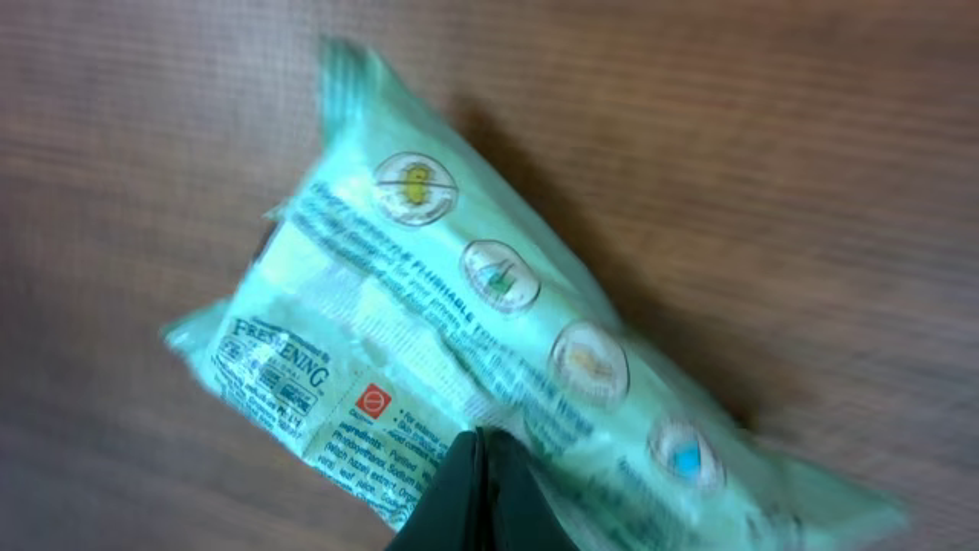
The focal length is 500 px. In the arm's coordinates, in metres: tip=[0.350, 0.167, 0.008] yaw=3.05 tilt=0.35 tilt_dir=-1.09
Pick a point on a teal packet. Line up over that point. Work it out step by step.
Teal packet: at (416, 323)
Going straight down, the gripper lands at: (501, 412)
Gap right in the picture ≈ -0.010 m
Gap up in the picture ≈ 0.026 m
Picture right, in the arm's axes = (cos(yaw), sin(yaw)) = (cos(3.05), sin(3.05)) = (-0.996, 0.091)
Picture up, in the arm's axes = (-sin(yaw), cos(yaw)) = (-0.091, -0.996)
Move = gap right * picture right + gap up * picture up = -0.010 * (-0.996, 0.091) + 0.026 * (-0.091, -0.996) = (0.008, -0.027) m
New position = tip + move = (0.350, 0.167) + (0.008, -0.027) = (0.358, 0.140) m
Distance to move = sqrt(0.008^2 + (-0.027)^2) = 0.028 m
Lined up to begin with (within 0.02 m)? 0.028 >= 0.02, so no
